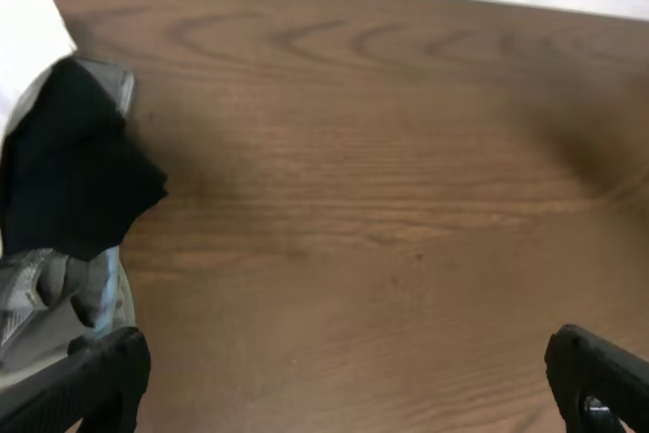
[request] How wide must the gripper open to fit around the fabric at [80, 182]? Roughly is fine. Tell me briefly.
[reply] Close to 4 inches.
